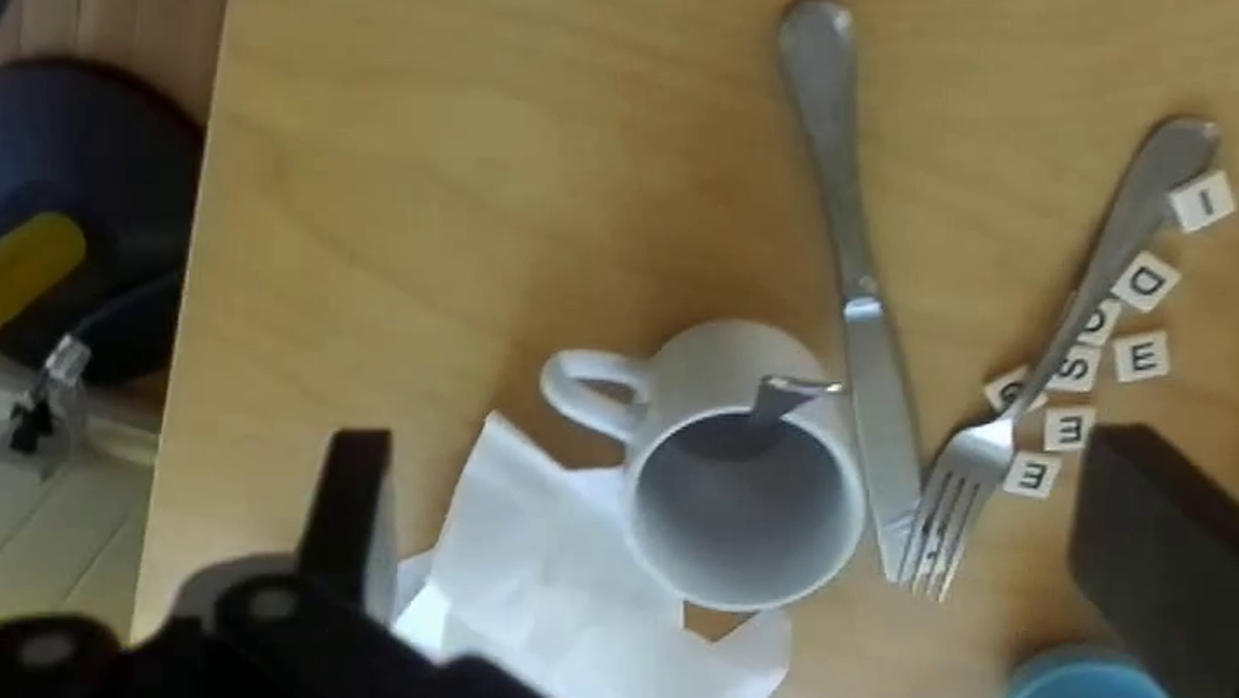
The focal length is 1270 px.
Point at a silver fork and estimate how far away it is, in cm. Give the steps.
Location: (1177, 155)
Opposite edges: (908, 580), (1192, 119)
Apparent size = sqrt((1192 - 908)**2 + (580 - 119)**2) = 541 px
Actual size ~ 21.7 cm
Depth = focal length * actual size / apparent size = 1270 * 21.7 / 541 = 50.9 cm
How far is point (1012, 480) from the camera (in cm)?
52.5
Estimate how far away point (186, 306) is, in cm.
54.4
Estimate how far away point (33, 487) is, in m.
1.283
